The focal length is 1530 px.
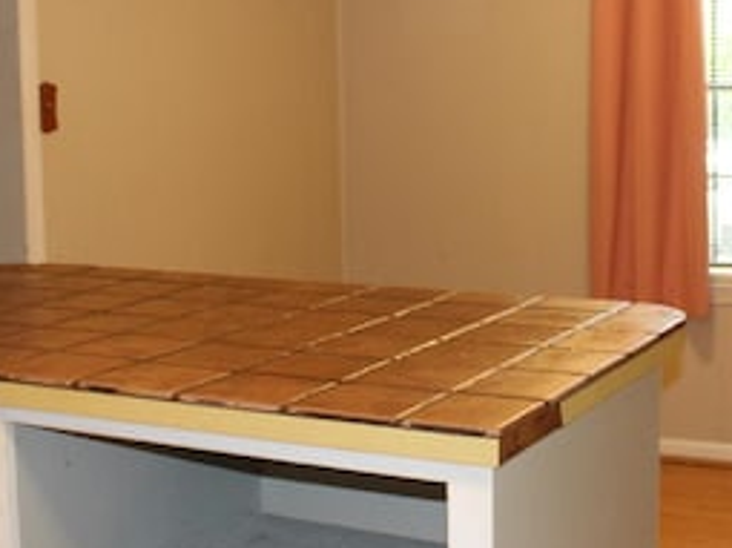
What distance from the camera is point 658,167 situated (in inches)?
201

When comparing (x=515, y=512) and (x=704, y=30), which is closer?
(x=515, y=512)

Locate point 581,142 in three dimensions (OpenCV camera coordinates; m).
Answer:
(0.76, -0.47, 5.35)

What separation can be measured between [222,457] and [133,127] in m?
2.19

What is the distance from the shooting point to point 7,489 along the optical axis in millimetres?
2189

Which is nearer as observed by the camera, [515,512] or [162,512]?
[515,512]

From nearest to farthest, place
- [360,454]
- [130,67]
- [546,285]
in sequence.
1. [360,454]
2. [130,67]
3. [546,285]

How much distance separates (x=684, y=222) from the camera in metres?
5.09

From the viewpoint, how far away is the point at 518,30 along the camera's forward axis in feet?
17.7

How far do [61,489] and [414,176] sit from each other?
3.52 meters

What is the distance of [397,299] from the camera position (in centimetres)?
259

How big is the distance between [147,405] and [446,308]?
2.17 ft

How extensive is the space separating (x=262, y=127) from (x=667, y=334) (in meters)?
3.10

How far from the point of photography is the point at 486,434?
175 cm

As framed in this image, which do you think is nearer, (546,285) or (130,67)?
(130,67)

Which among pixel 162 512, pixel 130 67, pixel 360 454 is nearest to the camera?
pixel 360 454

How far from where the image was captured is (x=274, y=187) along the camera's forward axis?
5.32 m

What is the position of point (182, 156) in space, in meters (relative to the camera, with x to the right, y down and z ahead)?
(-0.57, -0.37, 4.80)

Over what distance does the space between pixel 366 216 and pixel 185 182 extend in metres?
1.11

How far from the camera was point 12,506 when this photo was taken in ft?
7.18

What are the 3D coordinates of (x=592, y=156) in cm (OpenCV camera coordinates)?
(78, -41, 525)

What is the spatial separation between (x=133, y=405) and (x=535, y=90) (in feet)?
11.8

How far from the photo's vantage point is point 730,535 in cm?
447
